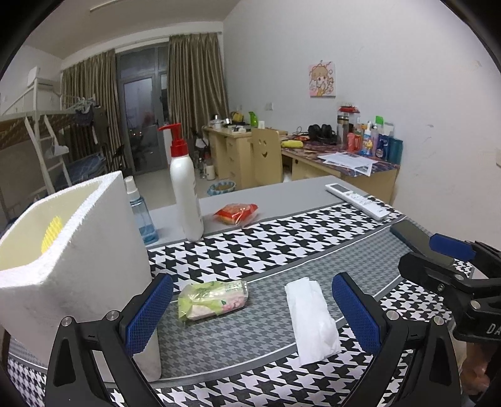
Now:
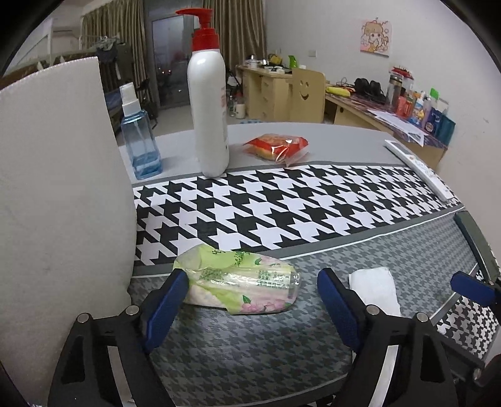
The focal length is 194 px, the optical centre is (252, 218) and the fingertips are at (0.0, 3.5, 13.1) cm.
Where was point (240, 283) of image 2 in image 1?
[216, 295]
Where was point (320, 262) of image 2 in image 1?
[266, 283]
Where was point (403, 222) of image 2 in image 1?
[333, 247]
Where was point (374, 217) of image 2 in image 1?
[307, 249]
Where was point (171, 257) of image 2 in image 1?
[176, 291]
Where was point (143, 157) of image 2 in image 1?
[143, 229]
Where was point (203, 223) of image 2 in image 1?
[192, 270]
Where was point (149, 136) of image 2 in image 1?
[147, 215]
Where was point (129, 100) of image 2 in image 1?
[132, 190]
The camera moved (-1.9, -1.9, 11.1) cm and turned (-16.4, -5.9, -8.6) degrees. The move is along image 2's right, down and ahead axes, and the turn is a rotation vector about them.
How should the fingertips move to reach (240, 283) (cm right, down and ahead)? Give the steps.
Match in image 1: (216, 295)
Lens distortion: too large to triangulate
Depth ≈ 11.2 cm
Right of the camera = (x − centre x) × depth / focal length = (240 − 252) × 11.2 / 194 = -0.7 cm
Down from the camera = (y − centre y) × depth / focal length = (283 − 218) × 11.2 / 194 = 3.8 cm
Offset = (right, down, depth) − fingertips = (-0.7, 3.8, 11.2) − (0.0, 3.5, 13.1) = (-0.7, 0.3, -1.9) cm
If I closed now, would that point be between the fingertips? yes
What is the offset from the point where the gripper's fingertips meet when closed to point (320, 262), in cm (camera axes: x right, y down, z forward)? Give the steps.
Match in image 1: (266, 283)
Lens distortion: too large to triangulate
Depth ≈ 15.0 cm
Right of the camera ≈ 5.6 cm
Down from the camera ≈ 3.6 cm
Offset = (right, down, depth) − fingertips = (5.6, 3.6, 15.0) − (0.0, 3.5, 13.1) = (5.6, 0.1, 1.9) cm
If I closed now, would that point be between the fingertips? no
